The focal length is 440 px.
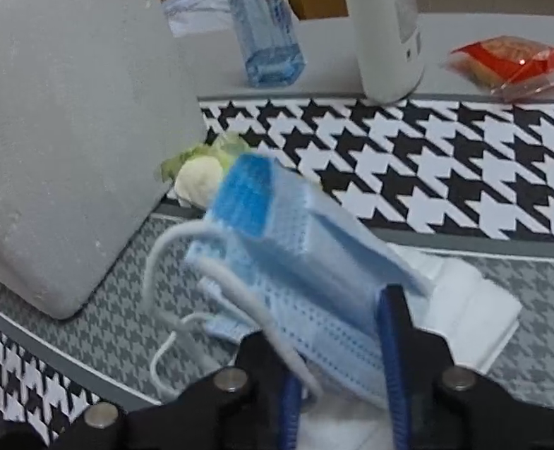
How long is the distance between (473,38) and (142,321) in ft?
1.077

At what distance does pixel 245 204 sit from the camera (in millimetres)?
95

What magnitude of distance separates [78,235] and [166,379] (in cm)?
9.2

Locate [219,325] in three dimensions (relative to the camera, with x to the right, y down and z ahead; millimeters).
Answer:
(-26, 44, 187)

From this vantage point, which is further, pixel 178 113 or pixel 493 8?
pixel 493 8

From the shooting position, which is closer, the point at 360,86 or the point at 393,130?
the point at 393,130

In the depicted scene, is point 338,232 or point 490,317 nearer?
point 338,232

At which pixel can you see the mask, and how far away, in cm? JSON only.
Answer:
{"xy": [300, 263], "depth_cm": 9.7}

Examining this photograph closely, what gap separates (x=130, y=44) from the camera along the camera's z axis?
227 millimetres

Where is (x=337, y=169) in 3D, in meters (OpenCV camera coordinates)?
(0.035, -0.032, 0.248)

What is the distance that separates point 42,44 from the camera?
0.578 ft

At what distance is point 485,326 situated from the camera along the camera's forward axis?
0.140 meters

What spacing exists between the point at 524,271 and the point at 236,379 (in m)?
0.143

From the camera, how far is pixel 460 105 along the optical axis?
0.842 ft

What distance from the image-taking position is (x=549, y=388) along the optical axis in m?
0.129

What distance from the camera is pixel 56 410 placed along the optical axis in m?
0.187

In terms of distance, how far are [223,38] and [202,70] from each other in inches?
3.05

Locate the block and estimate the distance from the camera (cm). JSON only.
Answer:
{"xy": [39, 143], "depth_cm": 18.8}

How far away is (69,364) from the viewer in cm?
20.5
